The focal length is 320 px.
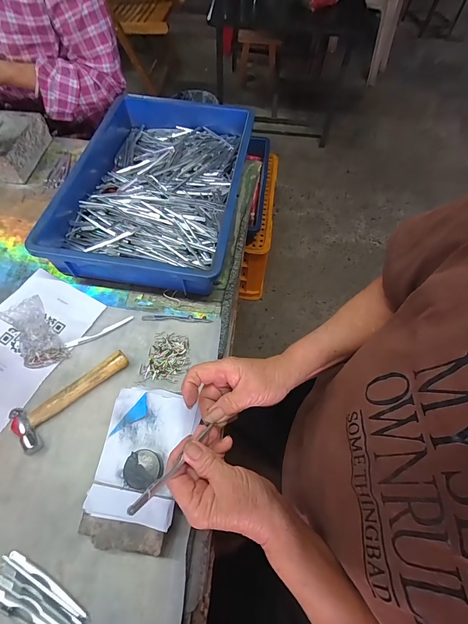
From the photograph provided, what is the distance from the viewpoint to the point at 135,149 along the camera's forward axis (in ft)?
2.172

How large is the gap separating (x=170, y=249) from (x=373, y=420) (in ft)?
1.228

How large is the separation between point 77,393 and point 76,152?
527 mm

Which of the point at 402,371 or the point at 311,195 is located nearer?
the point at 402,371

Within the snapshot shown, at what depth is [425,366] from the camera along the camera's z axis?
22.5cm

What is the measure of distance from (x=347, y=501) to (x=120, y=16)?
6.212 ft

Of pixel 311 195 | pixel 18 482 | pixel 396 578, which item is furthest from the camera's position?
pixel 311 195

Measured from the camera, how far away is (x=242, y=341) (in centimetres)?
104.9

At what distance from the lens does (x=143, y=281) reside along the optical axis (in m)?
0.502

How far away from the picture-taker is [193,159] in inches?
24.40

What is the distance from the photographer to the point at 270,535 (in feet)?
0.868

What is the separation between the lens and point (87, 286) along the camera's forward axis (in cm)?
50.9

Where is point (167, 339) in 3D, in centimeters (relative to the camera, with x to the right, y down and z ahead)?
(-9.9, 4.0, 47.0)

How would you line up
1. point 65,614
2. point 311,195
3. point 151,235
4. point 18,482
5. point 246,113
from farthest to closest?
point 311,195, point 246,113, point 151,235, point 18,482, point 65,614

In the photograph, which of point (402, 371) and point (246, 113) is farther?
point (246, 113)

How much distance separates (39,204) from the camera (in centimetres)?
58.5

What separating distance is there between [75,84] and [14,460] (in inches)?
27.53

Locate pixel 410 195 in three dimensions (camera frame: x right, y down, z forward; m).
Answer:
(0.749, -0.496, 1.341)

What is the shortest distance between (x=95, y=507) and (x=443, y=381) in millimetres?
348

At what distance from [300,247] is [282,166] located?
0.452m

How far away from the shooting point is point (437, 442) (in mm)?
208

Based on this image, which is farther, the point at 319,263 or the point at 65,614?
the point at 319,263

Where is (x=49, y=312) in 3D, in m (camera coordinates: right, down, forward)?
(-0.280, 0.001, 0.479)
